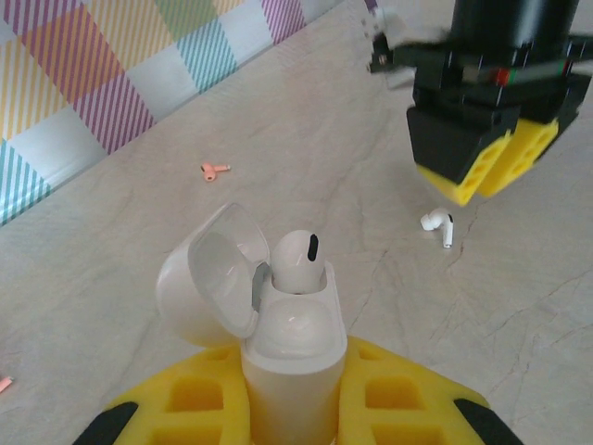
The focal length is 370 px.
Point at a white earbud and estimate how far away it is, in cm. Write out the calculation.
Position in the image: (439, 218)
Edge pixels: (429, 213), (453, 235)
Apparent size = sqrt((453 - 429)^2 + (235 - 213)^2) = 33 px
Physical size ≈ 2.4 cm
Distance = focal length * physical size / apparent size = 370 * 2.4 / 33 = 26.9 cm
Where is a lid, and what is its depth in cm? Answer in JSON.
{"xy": [210, 278], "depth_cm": 7.2}
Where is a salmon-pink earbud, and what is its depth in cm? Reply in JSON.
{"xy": [208, 169], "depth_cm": 40.5}
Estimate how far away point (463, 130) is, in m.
0.196
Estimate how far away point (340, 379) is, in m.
0.067
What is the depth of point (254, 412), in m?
0.068
